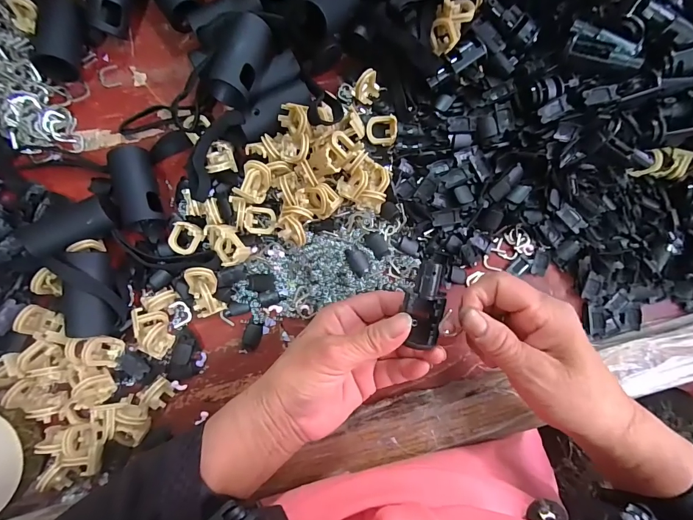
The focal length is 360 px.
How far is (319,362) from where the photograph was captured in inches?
8.27

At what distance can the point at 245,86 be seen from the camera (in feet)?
0.867

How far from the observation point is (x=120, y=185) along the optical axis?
27.7 centimetres

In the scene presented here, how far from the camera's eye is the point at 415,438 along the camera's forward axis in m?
0.275

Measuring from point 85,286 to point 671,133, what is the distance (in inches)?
17.56

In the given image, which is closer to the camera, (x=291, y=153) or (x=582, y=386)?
(x=582, y=386)

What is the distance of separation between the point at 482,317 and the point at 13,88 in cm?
39.5

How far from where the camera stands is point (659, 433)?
0.202 metres

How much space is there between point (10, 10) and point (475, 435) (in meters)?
0.501

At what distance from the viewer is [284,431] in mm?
220

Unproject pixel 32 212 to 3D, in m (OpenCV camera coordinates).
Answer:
(-0.246, -0.037, 0.282)

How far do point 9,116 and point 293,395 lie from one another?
319 millimetres

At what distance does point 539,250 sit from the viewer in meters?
0.314

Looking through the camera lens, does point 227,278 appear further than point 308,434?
Yes

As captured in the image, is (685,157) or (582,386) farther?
(685,157)

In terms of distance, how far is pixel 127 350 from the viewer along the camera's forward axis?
276 mm

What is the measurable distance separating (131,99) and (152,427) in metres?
0.273

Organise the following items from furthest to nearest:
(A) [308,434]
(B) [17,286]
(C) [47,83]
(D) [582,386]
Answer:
(C) [47,83], (B) [17,286], (A) [308,434], (D) [582,386]

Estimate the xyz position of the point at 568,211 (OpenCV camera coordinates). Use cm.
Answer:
(18.0, -3.9, 29.8)

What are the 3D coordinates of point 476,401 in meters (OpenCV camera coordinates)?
(0.101, 0.110, 0.283)

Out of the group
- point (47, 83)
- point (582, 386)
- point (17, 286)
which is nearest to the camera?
point (582, 386)

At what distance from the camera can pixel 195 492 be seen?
0.650 ft

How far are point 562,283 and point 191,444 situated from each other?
12.11 inches
